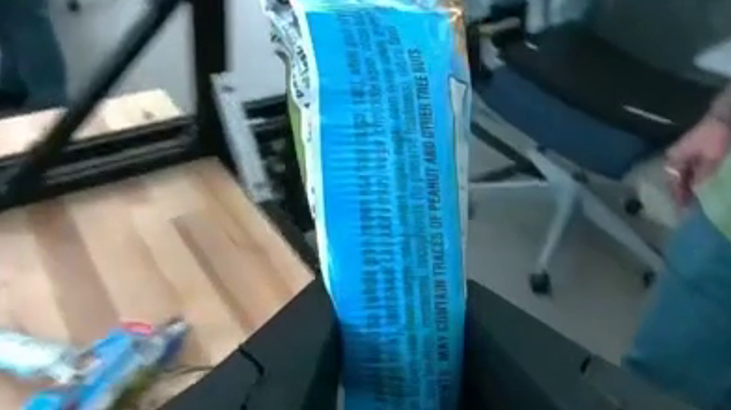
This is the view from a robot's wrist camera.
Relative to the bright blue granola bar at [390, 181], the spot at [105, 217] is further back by 22 inches.
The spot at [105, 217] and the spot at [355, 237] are 25 inches apart.
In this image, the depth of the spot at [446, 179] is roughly 4 inches.
